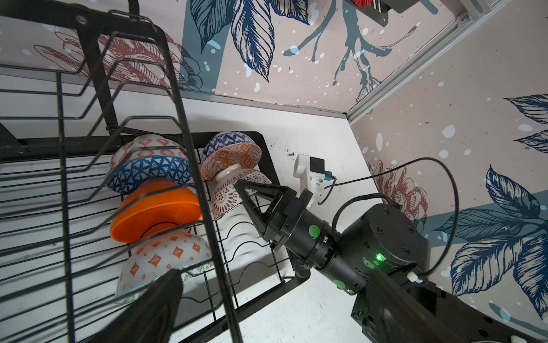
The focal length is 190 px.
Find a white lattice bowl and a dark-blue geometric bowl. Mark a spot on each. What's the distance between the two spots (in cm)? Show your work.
White lattice bowl: pixel (228, 196), depth ≈ 29.0 cm
Dark-blue geometric bowl: pixel (148, 176), depth ≈ 26.7 cm
Gap in the image plane ≈ 11.0 cm
Depth gap = 29.0 - 26.7 = 2.3 cm
Total distance = √(gap in the image plane² + depth gap²) = √(11.0² + 2.3²) = 11.2 cm
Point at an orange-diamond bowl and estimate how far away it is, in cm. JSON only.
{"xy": [165, 255], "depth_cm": 21.4}
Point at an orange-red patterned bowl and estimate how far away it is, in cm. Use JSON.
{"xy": [234, 160], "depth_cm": 36.6}
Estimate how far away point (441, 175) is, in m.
0.580
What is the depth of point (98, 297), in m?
0.256
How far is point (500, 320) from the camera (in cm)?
49.6
